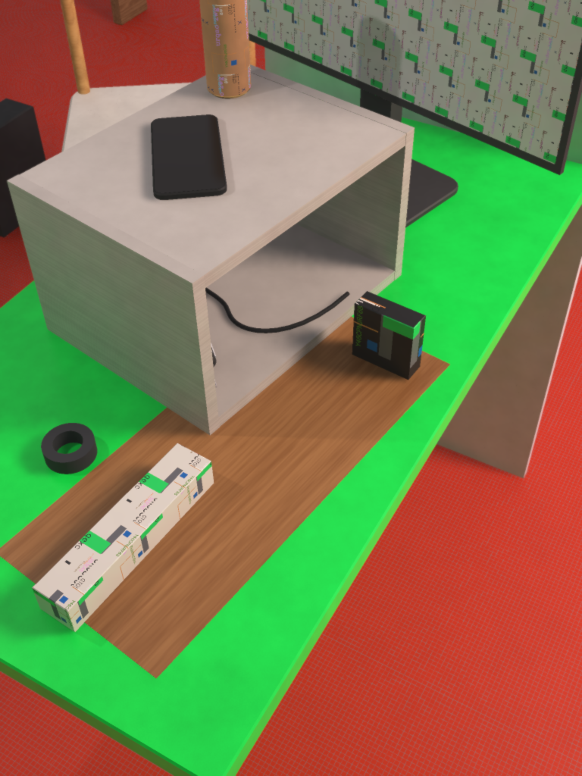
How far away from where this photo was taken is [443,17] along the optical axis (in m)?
1.081

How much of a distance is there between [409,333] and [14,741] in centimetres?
99.5

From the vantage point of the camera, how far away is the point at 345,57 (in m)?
1.226

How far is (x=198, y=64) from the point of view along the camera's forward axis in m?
3.169

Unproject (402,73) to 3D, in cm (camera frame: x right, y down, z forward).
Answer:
(14.3, -40.3, 117.1)

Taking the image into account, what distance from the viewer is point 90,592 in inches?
32.30

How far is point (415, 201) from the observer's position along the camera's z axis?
1.281 meters

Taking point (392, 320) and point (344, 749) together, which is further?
point (344, 749)

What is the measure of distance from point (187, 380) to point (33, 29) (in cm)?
289.3

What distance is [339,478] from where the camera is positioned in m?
0.947

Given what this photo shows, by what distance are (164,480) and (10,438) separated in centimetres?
20.5

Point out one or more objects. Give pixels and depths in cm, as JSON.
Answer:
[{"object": "monitor", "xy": [445, 69], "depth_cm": 111.9}, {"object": "phone", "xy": [187, 158], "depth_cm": 98.0}]

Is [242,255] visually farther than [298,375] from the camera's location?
No

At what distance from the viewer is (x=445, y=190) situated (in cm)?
130.0

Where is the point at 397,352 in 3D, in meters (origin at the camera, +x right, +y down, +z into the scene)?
(0.120, -0.040, 1.029)

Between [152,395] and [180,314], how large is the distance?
169 mm

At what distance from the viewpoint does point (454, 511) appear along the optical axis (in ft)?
5.927

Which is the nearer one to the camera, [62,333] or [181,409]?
[181,409]
